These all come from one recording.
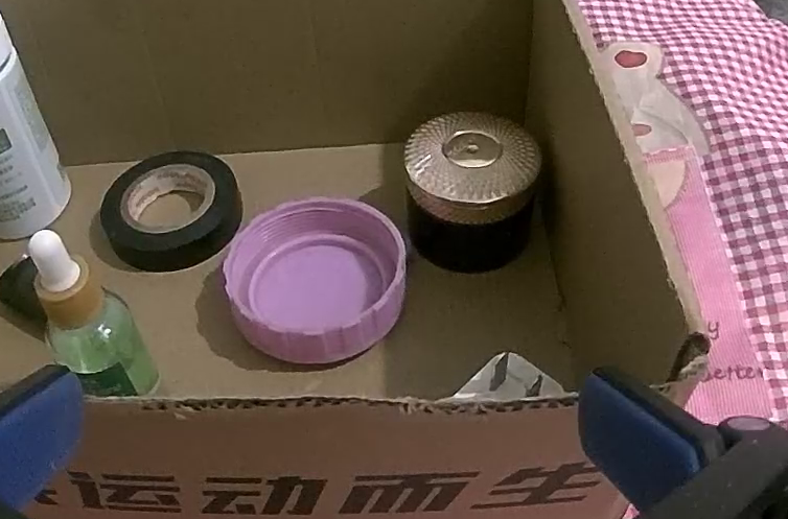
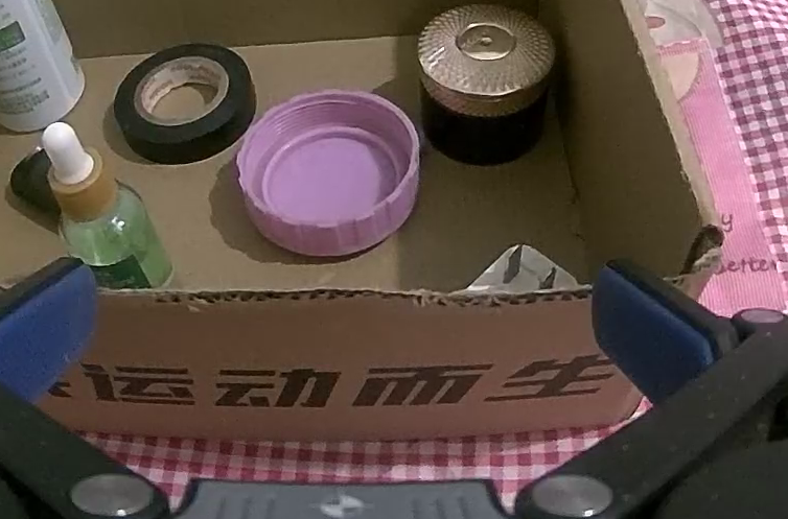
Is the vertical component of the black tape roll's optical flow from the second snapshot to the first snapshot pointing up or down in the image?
down
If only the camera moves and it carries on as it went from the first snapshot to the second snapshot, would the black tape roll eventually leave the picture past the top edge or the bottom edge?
the top edge
